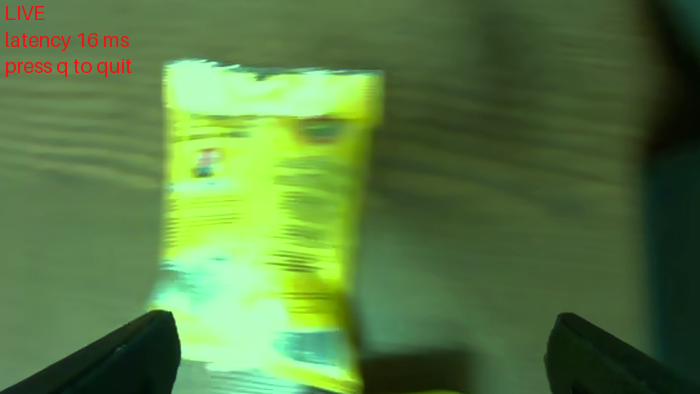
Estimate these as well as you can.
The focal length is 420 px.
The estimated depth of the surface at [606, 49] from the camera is 9.1 in.
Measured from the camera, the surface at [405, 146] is 9.3 in away.
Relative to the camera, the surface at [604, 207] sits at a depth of 8.8 in.
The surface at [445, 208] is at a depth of 9.1 in.
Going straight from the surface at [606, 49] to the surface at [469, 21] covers 3.1 in.
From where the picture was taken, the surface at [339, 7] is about 9.9 in away.
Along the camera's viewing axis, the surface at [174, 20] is 10.3 in out.
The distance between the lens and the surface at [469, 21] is 9.5 in.
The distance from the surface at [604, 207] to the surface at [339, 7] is 7.5 in.
